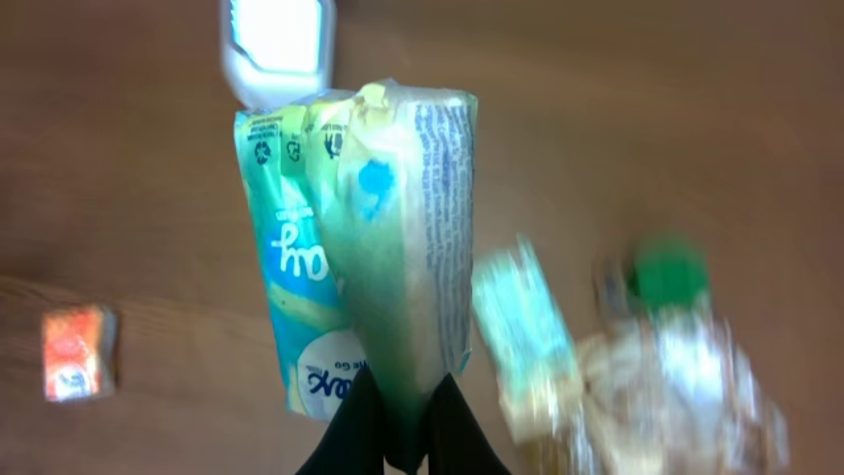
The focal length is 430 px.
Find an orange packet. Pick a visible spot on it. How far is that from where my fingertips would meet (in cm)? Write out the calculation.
Where the fingertips would meet: at (417, 392), depth ≈ 9.5 cm
Orange packet: at (81, 329), depth ≈ 38.3 cm
Ahead = object depth − fingertip depth = 38.3 − 9.5 = 28.8 cm
Right of the fingertips ≈ -30.5 cm
Down from the fingertips ≈ 5.0 cm
Straight-line distance = √(ahead² + right² + down²) = √(28.8² + (-30.5)² + 5.0²) = 42.2 cm
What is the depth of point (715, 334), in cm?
40.3
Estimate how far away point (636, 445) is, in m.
0.371
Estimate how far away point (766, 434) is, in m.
0.387
